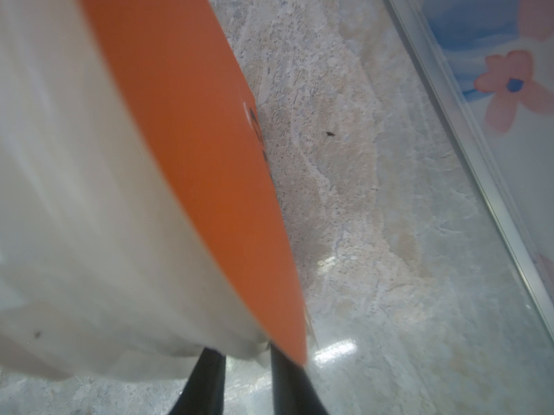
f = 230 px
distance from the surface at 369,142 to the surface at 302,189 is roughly 5 cm
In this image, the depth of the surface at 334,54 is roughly 14 cm.
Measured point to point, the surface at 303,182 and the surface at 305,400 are 10 cm apart.
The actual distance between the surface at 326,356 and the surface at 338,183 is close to 10 cm.
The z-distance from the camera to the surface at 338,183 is 14 cm.
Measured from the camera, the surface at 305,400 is 6 cm away.
